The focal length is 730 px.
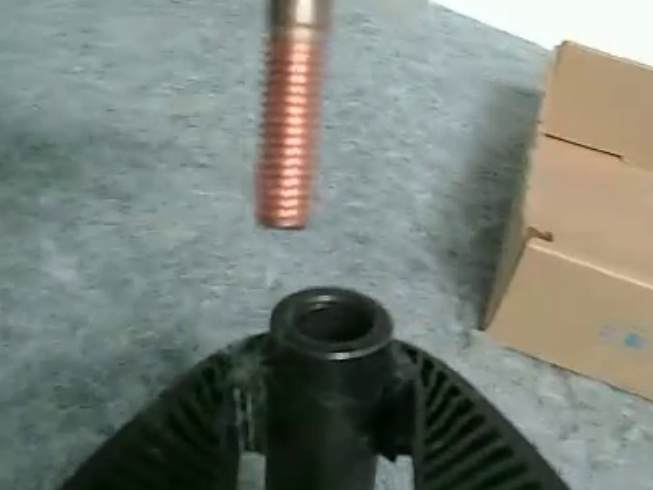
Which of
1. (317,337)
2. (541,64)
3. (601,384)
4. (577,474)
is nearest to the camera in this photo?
(317,337)

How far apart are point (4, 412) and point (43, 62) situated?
18.0 centimetres

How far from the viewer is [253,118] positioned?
333 mm

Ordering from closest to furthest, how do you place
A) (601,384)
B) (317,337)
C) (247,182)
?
(317,337) < (601,384) < (247,182)

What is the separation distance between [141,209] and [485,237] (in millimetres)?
138

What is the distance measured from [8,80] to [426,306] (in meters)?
0.20

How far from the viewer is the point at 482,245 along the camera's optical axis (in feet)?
0.99

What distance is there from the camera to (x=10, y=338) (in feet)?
0.75

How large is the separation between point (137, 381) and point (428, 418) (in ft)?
0.47

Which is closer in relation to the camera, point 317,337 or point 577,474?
point 317,337

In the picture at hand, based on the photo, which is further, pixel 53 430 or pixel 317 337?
pixel 53 430

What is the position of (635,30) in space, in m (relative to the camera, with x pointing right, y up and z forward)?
(0.186, 0.129, 0.431)

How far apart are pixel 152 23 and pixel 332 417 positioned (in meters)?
0.32

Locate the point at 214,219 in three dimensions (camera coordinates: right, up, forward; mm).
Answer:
(-42, 10, 282)

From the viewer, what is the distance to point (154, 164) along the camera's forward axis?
29.8cm

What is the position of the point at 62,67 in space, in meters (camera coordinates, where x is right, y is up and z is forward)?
(-0.117, 0.079, 0.333)

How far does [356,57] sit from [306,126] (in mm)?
285

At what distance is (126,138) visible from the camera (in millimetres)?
306

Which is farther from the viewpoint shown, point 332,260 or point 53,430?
point 332,260

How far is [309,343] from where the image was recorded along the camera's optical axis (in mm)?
106

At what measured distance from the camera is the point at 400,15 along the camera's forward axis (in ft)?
1.45

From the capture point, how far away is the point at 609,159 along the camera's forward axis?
1.198 ft

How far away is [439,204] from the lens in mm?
314
